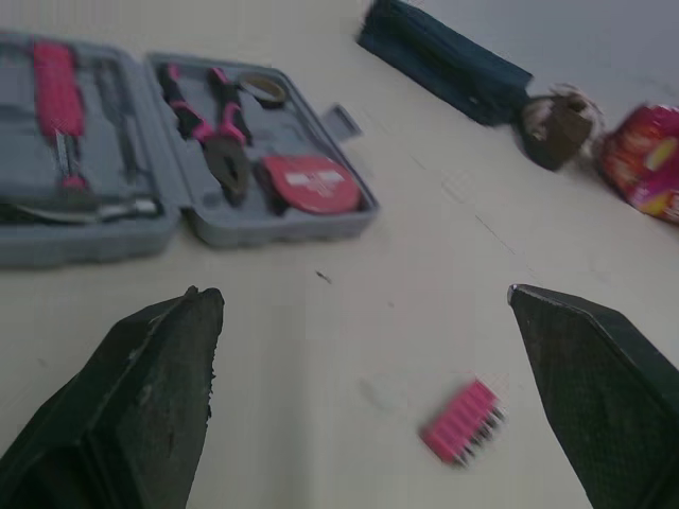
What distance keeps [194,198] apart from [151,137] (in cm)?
5.6

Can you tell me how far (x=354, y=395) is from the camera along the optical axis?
0.660 ft

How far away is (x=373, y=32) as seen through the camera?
1.873ft

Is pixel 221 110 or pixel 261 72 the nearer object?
pixel 221 110

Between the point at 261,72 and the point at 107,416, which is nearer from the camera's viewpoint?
the point at 107,416

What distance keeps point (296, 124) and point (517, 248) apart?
0.21m

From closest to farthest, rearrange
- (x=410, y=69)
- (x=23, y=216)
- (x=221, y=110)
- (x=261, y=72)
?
(x=23, y=216) < (x=221, y=110) < (x=261, y=72) < (x=410, y=69)

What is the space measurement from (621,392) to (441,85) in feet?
1.77

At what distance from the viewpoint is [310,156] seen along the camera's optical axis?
29.1cm

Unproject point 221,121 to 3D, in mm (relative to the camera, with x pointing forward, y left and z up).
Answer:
(299, 87, 94)

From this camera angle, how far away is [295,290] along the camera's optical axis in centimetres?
23.4

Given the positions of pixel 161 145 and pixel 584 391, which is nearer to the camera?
pixel 584 391

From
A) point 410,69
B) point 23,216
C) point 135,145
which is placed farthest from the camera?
point 410,69

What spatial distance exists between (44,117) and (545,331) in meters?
0.28

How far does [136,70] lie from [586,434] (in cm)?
33.2

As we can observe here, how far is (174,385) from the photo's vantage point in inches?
2.75

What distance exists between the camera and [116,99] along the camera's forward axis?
278mm

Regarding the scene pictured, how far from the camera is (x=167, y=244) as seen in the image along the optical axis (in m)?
0.22

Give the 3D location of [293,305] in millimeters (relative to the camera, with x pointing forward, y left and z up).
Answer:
(226, 26, -28)

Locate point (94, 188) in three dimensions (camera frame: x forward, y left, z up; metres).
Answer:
(0.217, 0.129, 0.034)

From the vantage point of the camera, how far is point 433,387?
0.719 ft

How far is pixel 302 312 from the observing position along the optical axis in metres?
0.23

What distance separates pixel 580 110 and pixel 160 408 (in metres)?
0.55
